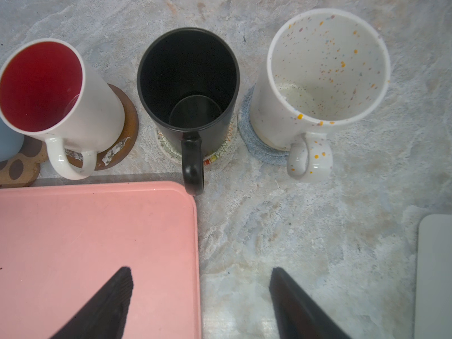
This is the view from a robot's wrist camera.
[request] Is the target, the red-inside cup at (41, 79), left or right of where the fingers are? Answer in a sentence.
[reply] Horizontally, the red-inside cup at (41, 79) is offset from the gripper to the left.
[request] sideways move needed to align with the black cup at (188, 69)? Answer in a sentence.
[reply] To be in line with the black cup at (188, 69), the fingertips should slide 1.8 cm to the left.
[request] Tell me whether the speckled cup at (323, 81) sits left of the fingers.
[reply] No
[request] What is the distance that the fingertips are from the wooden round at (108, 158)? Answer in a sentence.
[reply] The gap between the jaw tips and the wooden round at (108, 158) is about 20.2 cm.
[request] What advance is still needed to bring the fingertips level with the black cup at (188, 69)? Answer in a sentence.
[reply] Ignoring sideways offset, the black cup at (188, 69) is ahead of the fingertips along the tool axis by 15.9 cm.
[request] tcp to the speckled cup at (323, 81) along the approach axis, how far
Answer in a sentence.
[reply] Along the gripper's pointing direction, the speckled cup at (323, 81) lies ahead of the fingertips by 16.0 cm.
